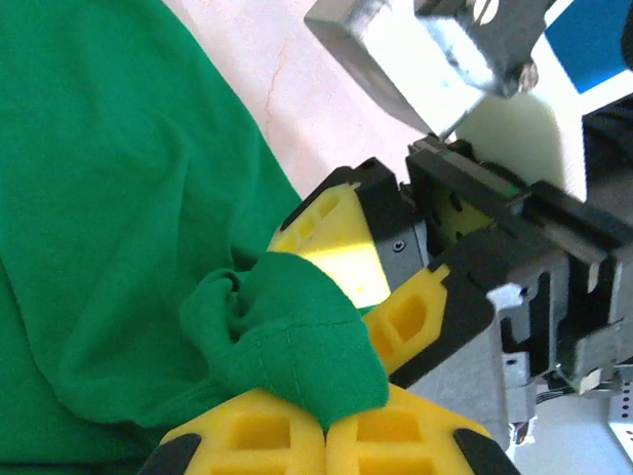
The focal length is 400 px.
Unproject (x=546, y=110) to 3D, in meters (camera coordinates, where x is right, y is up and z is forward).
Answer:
(0.057, 0.032, 0.100)

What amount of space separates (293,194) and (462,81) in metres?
0.24

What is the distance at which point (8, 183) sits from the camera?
18.8 centimetres

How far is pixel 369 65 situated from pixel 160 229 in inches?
6.54

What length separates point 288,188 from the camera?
1.052ft

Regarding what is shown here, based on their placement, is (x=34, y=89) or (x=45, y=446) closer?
(x=45, y=446)

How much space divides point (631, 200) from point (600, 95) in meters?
0.50

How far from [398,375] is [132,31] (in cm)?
29.1

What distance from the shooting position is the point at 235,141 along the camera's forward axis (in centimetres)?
29.7

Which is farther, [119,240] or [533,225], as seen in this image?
[119,240]

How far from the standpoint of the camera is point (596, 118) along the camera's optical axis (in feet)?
0.44

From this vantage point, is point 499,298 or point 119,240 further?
point 119,240

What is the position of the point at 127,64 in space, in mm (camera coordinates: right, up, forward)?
(-124, 113, 263)

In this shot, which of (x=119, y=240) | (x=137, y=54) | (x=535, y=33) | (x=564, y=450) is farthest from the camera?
(x=564, y=450)

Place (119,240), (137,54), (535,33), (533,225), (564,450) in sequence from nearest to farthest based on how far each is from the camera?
(535,33) < (533,225) < (119,240) < (137,54) < (564,450)

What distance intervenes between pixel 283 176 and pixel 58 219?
16.4 centimetres

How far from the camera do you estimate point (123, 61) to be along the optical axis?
26.2 cm

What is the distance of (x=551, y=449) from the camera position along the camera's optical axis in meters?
0.46

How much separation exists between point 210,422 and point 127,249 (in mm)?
164

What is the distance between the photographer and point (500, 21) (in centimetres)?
8.1

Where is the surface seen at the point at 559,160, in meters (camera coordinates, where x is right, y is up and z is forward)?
(0.066, 0.021, 0.108)

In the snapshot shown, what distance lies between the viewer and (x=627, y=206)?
119 mm

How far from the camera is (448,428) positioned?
2.50 inches
